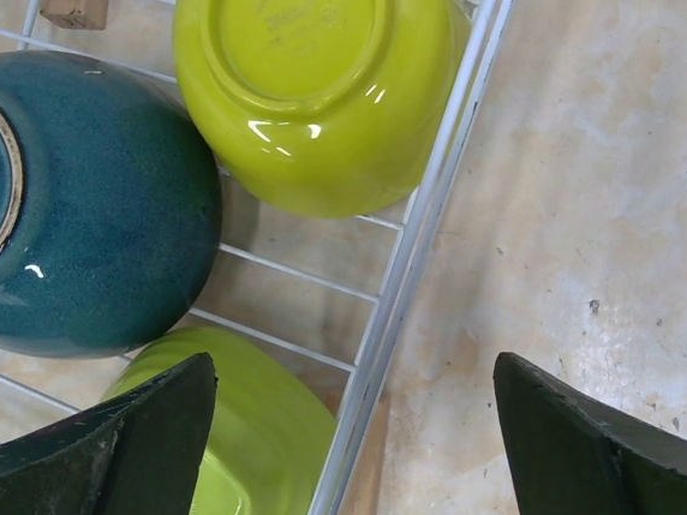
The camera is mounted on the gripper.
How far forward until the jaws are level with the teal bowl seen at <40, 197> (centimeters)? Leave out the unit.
4.3
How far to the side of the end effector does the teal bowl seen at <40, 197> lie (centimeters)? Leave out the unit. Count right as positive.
-9.6
